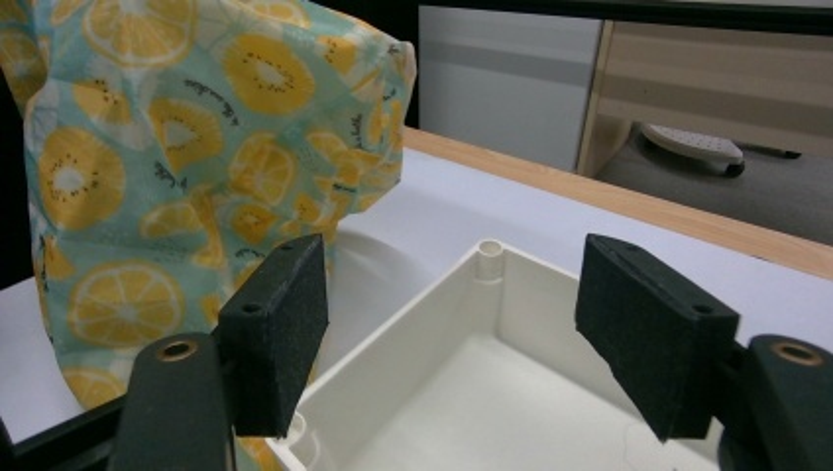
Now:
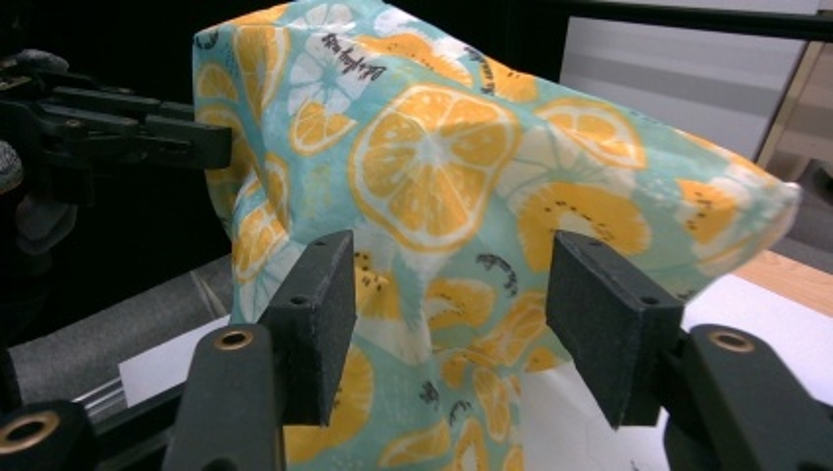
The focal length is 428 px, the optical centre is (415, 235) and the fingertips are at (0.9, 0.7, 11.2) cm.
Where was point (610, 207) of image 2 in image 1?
[274, 49]
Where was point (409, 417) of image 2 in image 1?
[154, 193]
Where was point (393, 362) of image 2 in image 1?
[136, 155]
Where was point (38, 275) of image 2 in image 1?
out of view
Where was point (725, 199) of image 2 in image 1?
[347, 42]
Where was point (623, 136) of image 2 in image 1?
[297, 15]
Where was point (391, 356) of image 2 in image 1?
[134, 151]
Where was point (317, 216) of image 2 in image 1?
[64, 58]
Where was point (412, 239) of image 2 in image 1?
[124, 60]
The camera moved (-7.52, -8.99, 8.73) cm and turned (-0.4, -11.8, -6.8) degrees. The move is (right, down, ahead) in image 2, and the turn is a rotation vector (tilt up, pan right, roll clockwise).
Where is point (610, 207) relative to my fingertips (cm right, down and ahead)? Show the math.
Match in image 1: (274, 49)
Lens distortion: small
Without the rotation = (274, 49) rotated by (0.4, 11.8, 6.8) degrees = (388, 43)
Disparity in x = 388 − 610 = -222 px
Pixels from centre = 388 − 415 = -27 px
Depth = (focal length × move right − pixels from centre × move ahead) ÷ disparity = (428 × (-7.52) − (-27) × 8.73) ÷ (-222) = (-3218.56 − (-235.71)) ÷ (-222) = -2982.85 ÷ (-222) = 13.4 cm
Right of the camera = (x − centre x) × depth ÷ focal length = (610 − 415) × 13.4 ÷ 428 = 6.1 cm
Down from the camera = (y − centre y) × depth ÷ focal length = (207 − 235) × 13.4 ÷ 428 = -0.9 cm
Offset = (right, down, depth) − fingertips = (6.1, -0.9, 13.4) − (0.9, 0.7, 11.2) = (5.2, -1.6, 2.2) cm
Between the fingers? no
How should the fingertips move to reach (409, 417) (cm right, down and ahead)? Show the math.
Match in image 1: (154, 193)
Lens distortion: small
Without the rotation = (154, 193) rotated by (0.4, 11.8, 6.8) degrees = (269, 171)
Disparity in y = 171 − 417 = -246 px
Pixels from centre = 171 − 235 = -64 px
Depth = (focal length × move down − pixels from centre × move ahead) ÷ disparity = (428 × (-8.99) − (-64) × 8.73) ÷ (-246) = (-3847.72 − (-558.72)) ÷ (-246) = -3289 ÷ (-246) = 13.4 cm
Right of the camera = (x − centre x) × depth ÷ focal length = (409 − 415) × 13.4 ÷ 428 = -0.2 cm
Down from the camera = (y − centre y) × depth ÷ focal length = (417 − 235) × 13.4 ÷ 428 = 5.7 cm
Offset = (right, down, depth) − fingertips = (-0.2, 5.7, 13.4) − (0.9, 0.7, 11.2) = (-1.1, 5.0, 2.2) cm
Between the fingers? no
